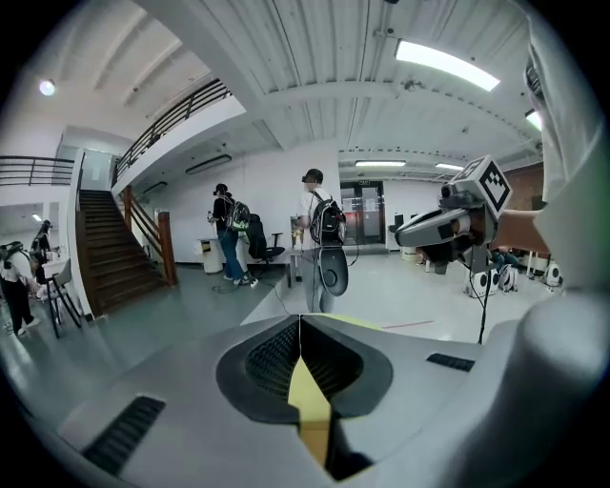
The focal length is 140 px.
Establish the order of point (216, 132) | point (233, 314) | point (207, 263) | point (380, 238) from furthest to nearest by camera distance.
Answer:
point (380, 238) > point (207, 263) > point (216, 132) > point (233, 314)

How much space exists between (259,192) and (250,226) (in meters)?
0.82

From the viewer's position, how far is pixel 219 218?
208.4 cm

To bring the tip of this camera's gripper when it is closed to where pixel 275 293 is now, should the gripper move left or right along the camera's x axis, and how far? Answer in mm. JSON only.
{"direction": "left", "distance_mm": 382}

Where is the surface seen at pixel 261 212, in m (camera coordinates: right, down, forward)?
(-0.837, -0.663, 2.886)

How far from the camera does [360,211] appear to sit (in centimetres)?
499.8

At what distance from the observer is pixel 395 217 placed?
14.204 ft

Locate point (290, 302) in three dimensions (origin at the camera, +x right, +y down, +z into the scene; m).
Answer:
(-0.179, 0.891, 2.087)

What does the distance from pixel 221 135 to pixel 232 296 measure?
8.879 ft

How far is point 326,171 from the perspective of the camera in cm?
264.0

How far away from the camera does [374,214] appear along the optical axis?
494.6 centimetres

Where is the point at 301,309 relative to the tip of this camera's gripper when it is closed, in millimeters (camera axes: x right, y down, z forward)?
(-13, 858, 1792)

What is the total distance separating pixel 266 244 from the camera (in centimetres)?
284.5

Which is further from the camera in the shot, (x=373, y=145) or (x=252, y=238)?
(x=373, y=145)

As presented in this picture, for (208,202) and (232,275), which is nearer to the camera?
(232,275)

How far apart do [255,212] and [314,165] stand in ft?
5.00

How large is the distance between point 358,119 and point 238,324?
341.0 cm

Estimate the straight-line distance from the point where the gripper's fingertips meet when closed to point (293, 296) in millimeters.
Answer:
2313

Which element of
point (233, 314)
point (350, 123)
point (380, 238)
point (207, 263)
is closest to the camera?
point (233, 314)

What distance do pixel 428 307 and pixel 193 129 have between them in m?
4.25

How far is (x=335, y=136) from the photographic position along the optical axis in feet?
8.27

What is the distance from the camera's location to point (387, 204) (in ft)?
15.42

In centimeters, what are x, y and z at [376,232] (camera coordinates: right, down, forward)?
(279.1, -44.4, 500.1)

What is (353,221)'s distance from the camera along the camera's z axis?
16.683 feet

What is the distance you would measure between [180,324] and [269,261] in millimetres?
1763

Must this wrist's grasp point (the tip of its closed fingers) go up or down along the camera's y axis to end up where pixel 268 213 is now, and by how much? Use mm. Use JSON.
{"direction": "up", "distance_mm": 688}
